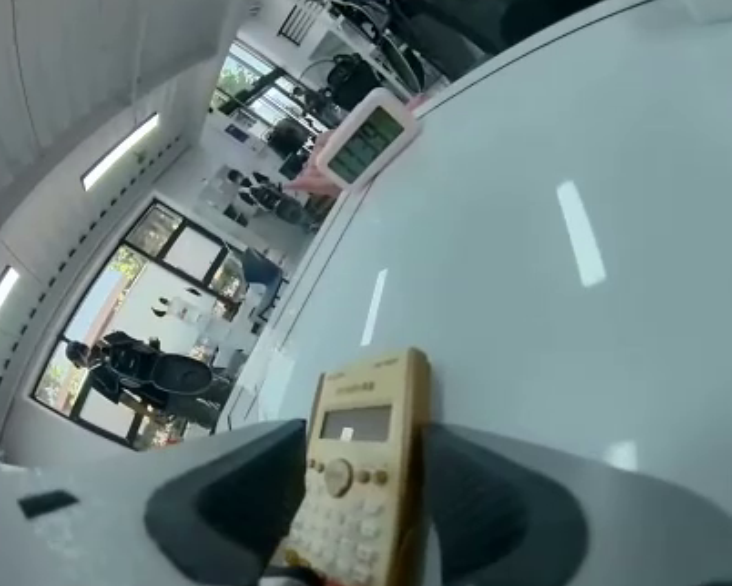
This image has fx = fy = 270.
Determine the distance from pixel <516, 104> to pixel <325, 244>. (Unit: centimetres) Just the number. 28.6
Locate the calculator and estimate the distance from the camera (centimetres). <361, 521>, 9.2 centimeters
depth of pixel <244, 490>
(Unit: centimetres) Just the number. 6.3
